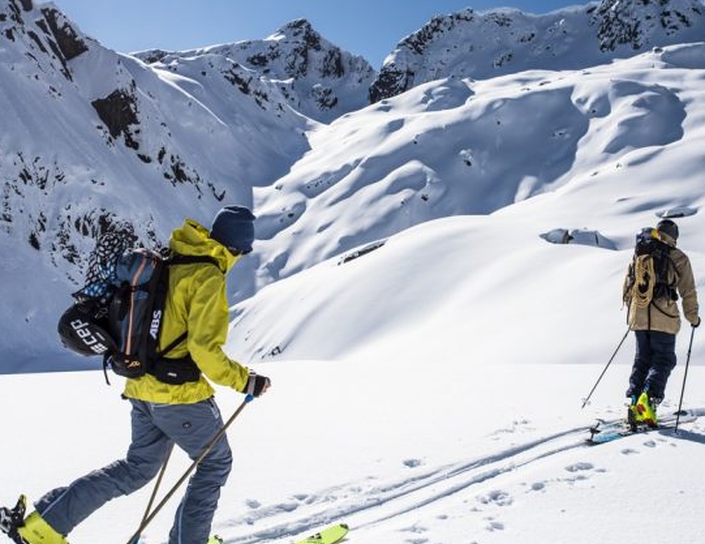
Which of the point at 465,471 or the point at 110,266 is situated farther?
the point at 465,471

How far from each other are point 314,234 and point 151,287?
5488 cm

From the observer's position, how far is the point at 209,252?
128 inches

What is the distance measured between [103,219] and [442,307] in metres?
39.0

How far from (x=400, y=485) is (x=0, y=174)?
49.4 metres

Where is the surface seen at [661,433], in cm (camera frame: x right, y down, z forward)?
(296, 155, 562)

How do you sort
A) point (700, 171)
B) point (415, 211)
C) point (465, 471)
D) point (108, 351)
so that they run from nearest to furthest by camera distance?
point (108, 351) → point (465, 471) → point (700, 171) → point (415, 211)

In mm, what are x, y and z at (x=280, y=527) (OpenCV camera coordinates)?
(-477, 1699, 3943)

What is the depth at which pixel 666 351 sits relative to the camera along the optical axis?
6225 millimetres

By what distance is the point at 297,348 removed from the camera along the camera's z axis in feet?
78.3

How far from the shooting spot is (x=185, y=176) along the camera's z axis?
66738 millimetres

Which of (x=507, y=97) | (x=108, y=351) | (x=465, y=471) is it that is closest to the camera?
(x=108, y=351)

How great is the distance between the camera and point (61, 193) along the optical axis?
4955 cm

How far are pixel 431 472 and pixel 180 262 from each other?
2.74 metres

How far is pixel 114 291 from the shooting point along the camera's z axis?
10.3ft

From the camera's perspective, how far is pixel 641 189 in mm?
34059

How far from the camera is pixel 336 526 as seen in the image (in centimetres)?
375

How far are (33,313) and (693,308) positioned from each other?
4080 centimetres

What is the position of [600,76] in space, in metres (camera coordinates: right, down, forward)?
(30.53, -24.09, 73.43)

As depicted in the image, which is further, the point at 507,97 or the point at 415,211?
the point at 507,97

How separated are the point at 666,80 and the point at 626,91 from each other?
12.2m

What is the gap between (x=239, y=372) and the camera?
3213 mm

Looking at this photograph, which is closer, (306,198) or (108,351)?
(108,351)
